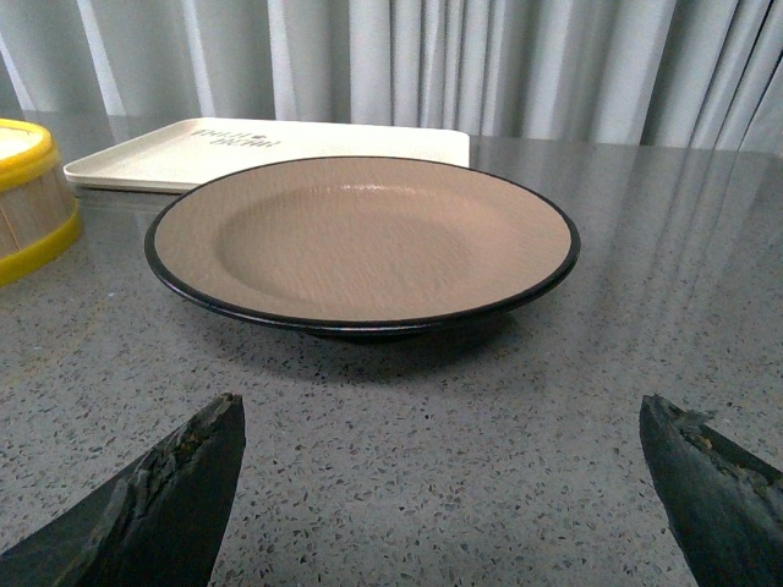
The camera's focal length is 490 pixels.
Quick sanity check: is the plate at (324, 245) closer than 0.3m to the end effector tips? Answer yes or no.
yes

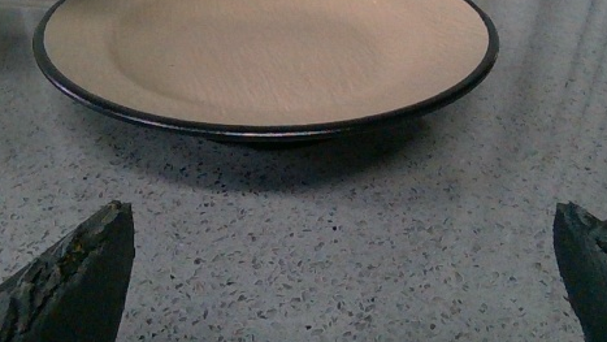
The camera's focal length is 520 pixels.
Quick sanity check: is the plate at (219, 43) closer than 0.1m to the end effector tips? Answer yes or no.
no

